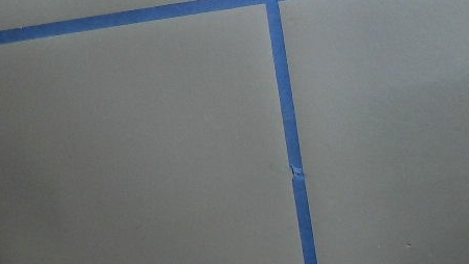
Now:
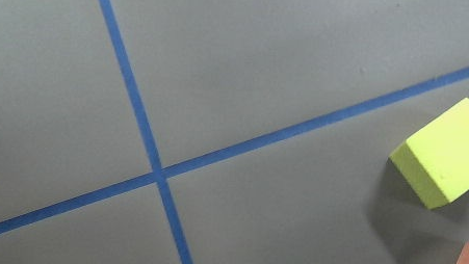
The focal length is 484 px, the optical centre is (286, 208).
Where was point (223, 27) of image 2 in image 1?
out of view
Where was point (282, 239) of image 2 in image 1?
[401, 97]
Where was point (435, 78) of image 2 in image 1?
out of view
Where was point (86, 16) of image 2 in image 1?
out of view
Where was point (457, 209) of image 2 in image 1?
out of view
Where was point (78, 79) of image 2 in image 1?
out of view
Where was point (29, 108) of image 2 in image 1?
out of view
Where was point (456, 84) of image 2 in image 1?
out of view
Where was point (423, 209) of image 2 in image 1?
out of view
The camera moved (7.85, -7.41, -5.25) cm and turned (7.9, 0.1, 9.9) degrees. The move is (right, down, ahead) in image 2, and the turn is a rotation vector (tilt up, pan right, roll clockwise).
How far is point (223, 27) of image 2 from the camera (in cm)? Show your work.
Same point in image 1: out of view, so can't triangulate
Estimated depth ≈ 44.4 cm
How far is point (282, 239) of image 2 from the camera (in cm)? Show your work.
Same point in image 1: (401, 97)
Lens distortion: small
Corrected for the turn = (401, 97) rotated by (-7.9, -0.1, -9.9) degrees = (383, 148)
Shift in x = 383 − 282 = 101 px
Pixels from centre = 383 − 286 = 97 px
Depth = (focal length × move right − pixels from centre × move ahead) / shift = (484 × 7.85 − 97 × (-5.25)) / 101 = (3799.4 − (-509.25)) / 101 = 4308.65 / 101 = 42.7 cm
